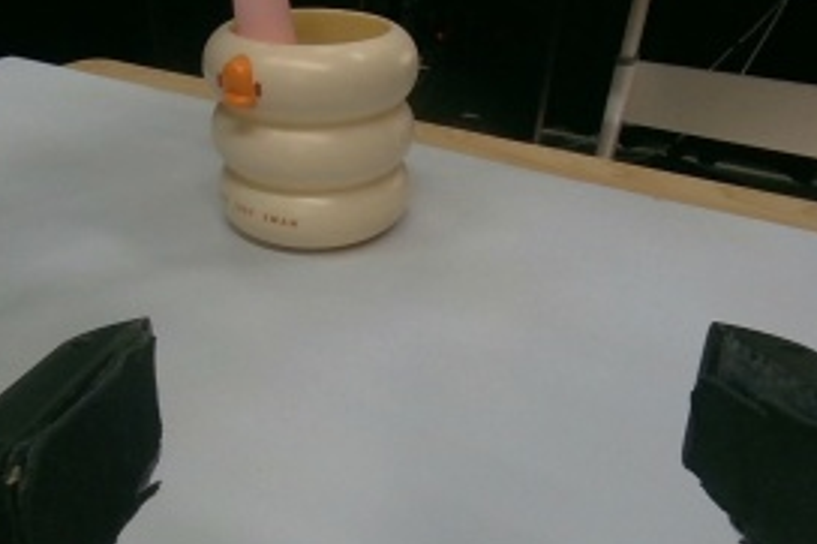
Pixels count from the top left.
I'm about to grab the cup. How wide is it? (in centimeters) Round it. Digits only.
Answer: 10
